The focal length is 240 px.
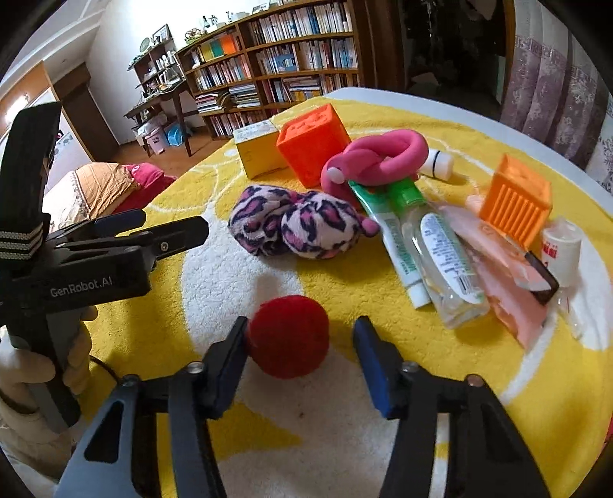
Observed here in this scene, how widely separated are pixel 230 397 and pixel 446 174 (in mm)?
231

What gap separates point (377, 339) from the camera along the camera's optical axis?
9.2cm

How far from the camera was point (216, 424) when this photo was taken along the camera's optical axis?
0.099m

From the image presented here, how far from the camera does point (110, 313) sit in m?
0.155

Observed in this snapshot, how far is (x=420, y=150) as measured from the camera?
0.409 feet

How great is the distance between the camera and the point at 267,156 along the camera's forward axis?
0.219 metres

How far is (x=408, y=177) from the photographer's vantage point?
13.8 cm

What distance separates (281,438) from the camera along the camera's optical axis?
92mm

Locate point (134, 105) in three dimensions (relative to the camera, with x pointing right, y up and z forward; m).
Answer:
(-2.236, 2.093, 2.006)

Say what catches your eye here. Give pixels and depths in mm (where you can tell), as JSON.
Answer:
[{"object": "red pompom ball", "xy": [288, 336], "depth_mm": 100}, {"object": "clear bottle", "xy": [441, 261]}, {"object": "large orange cube", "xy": [314, 140], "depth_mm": 169}, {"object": "small orange cube", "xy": [515, 199]}, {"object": "small white bottle", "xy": [561, 249]}, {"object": "pink knotted toy", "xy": [379, 159], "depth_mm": 134}]

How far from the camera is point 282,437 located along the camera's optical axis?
0.093 meters

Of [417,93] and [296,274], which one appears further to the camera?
[417,93]

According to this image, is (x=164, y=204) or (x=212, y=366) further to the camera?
(x=164, y=204)

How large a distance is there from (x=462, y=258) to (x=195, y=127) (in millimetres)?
2877

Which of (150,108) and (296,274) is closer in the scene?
(296,274)

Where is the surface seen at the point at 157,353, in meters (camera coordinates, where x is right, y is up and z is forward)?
(-0.098, -0.062, 0.129)

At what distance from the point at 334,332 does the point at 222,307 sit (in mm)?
73

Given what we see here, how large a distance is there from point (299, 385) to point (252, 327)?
40 millimetres
